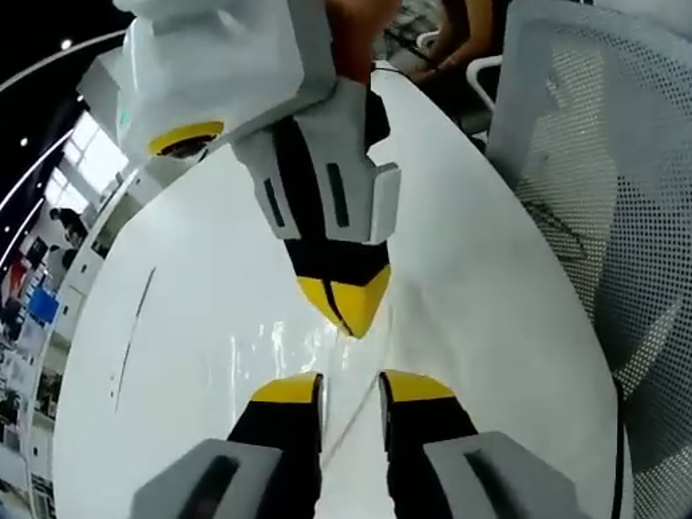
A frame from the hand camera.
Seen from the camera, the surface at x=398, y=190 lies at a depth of 114 mm.
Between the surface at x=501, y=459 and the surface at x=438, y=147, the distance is 315 mm.
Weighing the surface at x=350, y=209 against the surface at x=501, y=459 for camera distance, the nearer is the surface at x=501, y=459.
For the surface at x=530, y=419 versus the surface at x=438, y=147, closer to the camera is the surface at x=530, y=419.
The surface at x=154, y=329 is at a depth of 355 mm.
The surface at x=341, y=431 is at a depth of 172 mm.
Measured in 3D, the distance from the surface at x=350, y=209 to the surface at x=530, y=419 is 160 mm.
